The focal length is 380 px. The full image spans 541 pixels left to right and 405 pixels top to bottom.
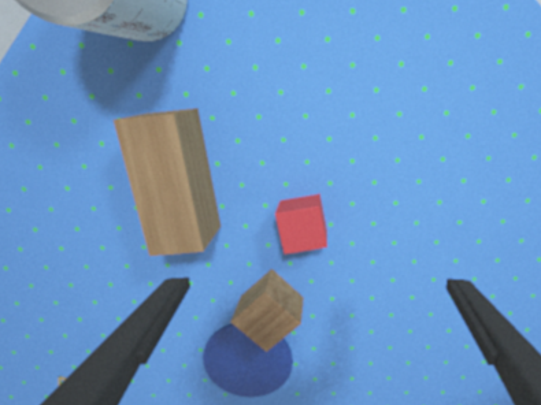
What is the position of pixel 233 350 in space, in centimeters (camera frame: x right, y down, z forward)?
(-3.7, 16.1, 42.4)

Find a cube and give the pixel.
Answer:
(302,223)

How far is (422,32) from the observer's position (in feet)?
0.996

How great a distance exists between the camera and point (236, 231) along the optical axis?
0.384m

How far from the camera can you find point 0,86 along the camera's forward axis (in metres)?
0.371

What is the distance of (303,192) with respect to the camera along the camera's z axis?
1.186 ft

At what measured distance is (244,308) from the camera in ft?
1.180

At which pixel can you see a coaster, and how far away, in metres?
(245, 363), 0.428 metres

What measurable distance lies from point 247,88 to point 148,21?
0.295ft

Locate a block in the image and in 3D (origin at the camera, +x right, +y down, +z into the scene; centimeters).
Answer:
(170, 179), at (-7.6, -1.8, 31.5)

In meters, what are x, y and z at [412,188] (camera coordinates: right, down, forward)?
(0.135, -0.014, 0.345)

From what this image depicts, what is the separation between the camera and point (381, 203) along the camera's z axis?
354mm

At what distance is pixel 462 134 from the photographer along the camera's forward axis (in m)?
0.323

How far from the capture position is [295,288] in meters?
0.395
